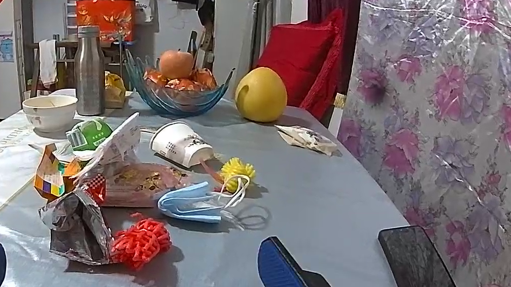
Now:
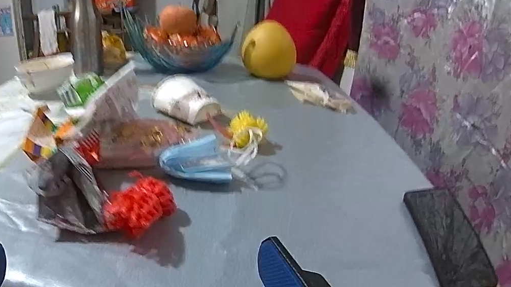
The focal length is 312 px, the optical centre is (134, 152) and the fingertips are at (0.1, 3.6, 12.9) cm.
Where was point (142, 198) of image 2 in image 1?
[143, 236]
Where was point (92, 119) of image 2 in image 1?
[98, 163]
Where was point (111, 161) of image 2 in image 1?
[114, 201]
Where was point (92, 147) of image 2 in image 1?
[98, 189]
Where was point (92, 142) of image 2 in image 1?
[98, 184]
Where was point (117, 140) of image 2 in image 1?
[119, 182]
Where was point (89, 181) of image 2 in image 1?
[97, 220]
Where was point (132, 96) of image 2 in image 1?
[134, 143]
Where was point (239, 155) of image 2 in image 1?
[228, 199]
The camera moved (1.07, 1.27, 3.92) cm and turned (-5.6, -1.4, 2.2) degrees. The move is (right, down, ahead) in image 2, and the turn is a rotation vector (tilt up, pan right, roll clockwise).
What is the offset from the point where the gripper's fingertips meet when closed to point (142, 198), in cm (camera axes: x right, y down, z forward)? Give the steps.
Match in image 1: (143, 236)
Lens distortion: too large to triangulate
Depth: about 24.1 cm
Right of the camera = (x - centre x) * depth / focal length = (142 - 134) * 24.1 / 312 = 0.6 cm
Down from the camera = (y - centre y) * depth / focal length = (198 - 152) * 24.1 / 312 = 3.6 cm
Offset = (right, down, depth) - fingertips = (0.6, 3.6, 24.1) - (0.1, 3.6, 12.9) = (0.5, 0.0, 11.2) cm
Would the fingertips close on that exact spot? no
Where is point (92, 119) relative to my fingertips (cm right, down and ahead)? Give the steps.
Match in image 1: (98, 163)
Lens distortion: small
Corrected for the turn = (98, 163) rotated by (5.6, 1.4, -2.2) degrees = (106, 134)
Shift in y = 134 - 119 = 15 px
Pixels from centre = 134 - 152 = -18 px
Depth = (focal length * move down - pixels from centre * move ahead) / shift = (312 * 1.27 - (-18) * 3.92) / 15 = (396.24 - (-70.56)) / 15 = 466.8 / 15 = 31.1 cm
Right of the camera = (x - centre x) * depth / focal length = (92 - 134) * 31.1 / 312 = -4.2 cm
Down from the camera = (y - centre y) * depth / focal length = (119 - 152) * 31.1 / 312 = -3.3 cm
Offset = (right, down, depth) - fingertips = (-4.2, -3.3, 31.1) - (0.1, 3.6, 12.9) = (-4.3, -6.9, 18.2) cm
Would the fingertips close on that exact spot? no
